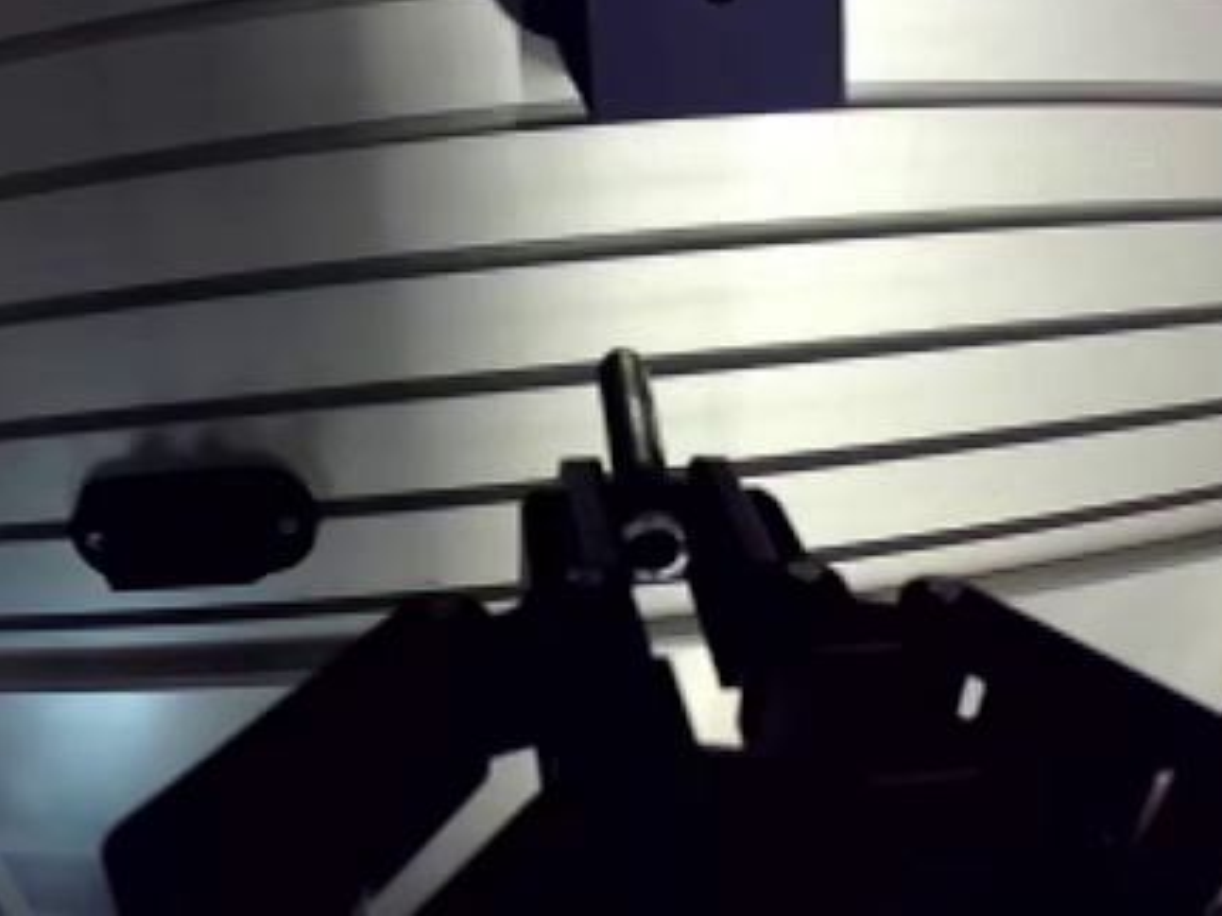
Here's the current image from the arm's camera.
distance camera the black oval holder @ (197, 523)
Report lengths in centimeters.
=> The black oval holder @ (197, 523) sits about 42.5 cm away.
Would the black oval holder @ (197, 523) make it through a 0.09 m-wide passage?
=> Yes.
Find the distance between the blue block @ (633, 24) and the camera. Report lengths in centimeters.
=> Approximately 28.2 cm.
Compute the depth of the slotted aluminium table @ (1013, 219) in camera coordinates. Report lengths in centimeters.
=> 38.4 cm or so.
